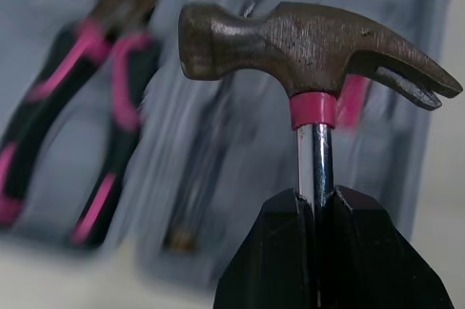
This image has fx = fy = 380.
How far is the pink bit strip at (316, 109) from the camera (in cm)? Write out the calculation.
True size ≈ 1.2 cm
Edge pixels: (291, 111), (335, 108)
Size in the image = √((335 − 291)² + (111 − 108)²) = 44 px
Depth = focal length × true size / size in the image = 380 × 1.2 / 44 = 10.4 cm
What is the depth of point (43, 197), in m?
0.17
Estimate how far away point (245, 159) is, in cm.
18.4
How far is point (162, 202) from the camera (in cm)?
16.3
